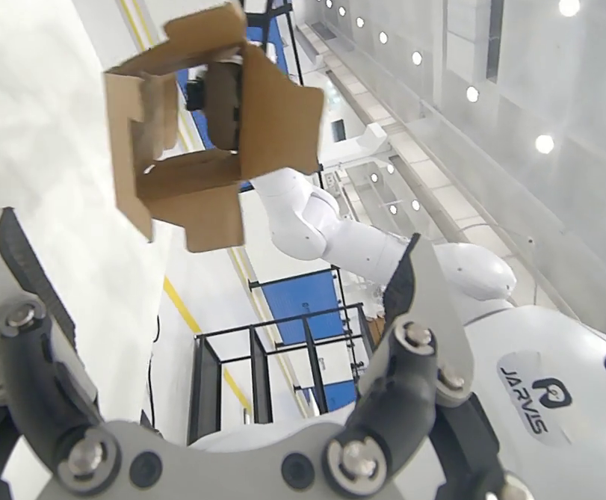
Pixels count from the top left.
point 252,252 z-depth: 3.98 m.
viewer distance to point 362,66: 6.44 m.
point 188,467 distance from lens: 0.06 m.
